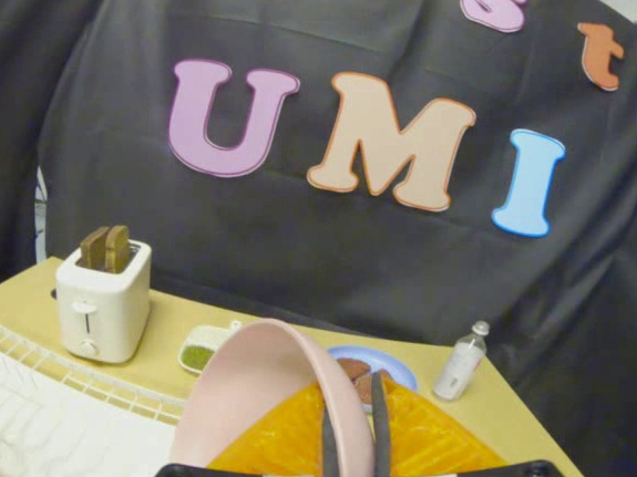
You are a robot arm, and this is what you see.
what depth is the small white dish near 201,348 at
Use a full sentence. The distance between the camera and the small white dish near 201,348 comes out to 62.3cm.
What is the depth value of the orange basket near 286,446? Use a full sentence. The depth of the orange basket near 286,446 is 9.1cm.
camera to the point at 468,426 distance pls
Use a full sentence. Seen from the camera, the point at 468,426 lies at a depth of 52.6cm.
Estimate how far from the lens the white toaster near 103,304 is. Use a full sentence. The estimated depth of the white toaster near 103,304 from the camera is 47.2cm.
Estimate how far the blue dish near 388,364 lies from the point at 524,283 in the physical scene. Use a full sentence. From the point at 524,283 to the blue dish near 388,364 it is 44.0cm.
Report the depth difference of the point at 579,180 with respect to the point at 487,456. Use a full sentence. Relative to the camera, the point at 579,180 is deeper than the point at 487,456 by 69.9cm.
